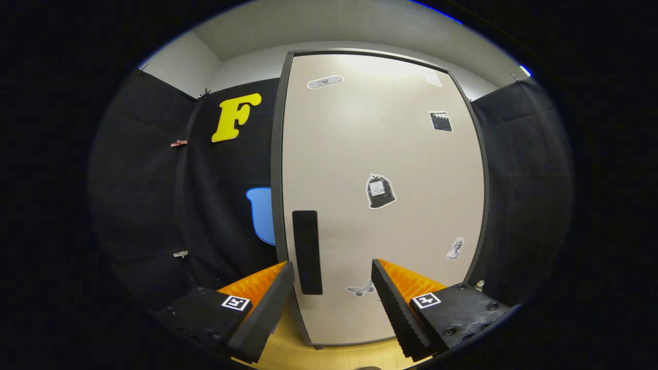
Camera distance of the clapperboard sticker at <441, 122>? Use a full sentence.
The depth of the clapperboard sticker at <441, 122> is 0.218 metres.
What's the depth of the pale oval sticker at <325, 81> in this frame? Use a full sentence.
The pale oval sticker at <325, 81> appears at a camera distance of 0.219 metres.
Which of pixel <230, 206> and the butterfly sticker at <361, 290> is at the front, depth-wise? Use a full sentence.
From the camera's viewpoint, the closer of pixel <230, 206> and the butterfly sticker at <361, 290> is the butterfly sticker at <361, 290>.
The small grey figure sticker at <455, 248> is how far from the camera? Use a full sentence.
The small grey figure sticker at <455, 248> sits 0.220 metres from the camera.
Range to the dark bag-shaped sticker at <381, 192>? Use a full sentence.
The dark bag-shaped sticker at <381, 192> is at a depth of 0.217 metres.
Distance of pixel <327, 283> from the lens? Use a full sentence.
The distance between the lens and pixel <327, 283> is 0.213 metres.
How far is the clapperboard sticker at <441, 122> located from the butterfly sticker at <361, 290>? Use a full sentence.
The direct distance between the clapperboard sticker at <441, 122> and the butterfly sticker at <361, 290> works out to 0.336 metres.
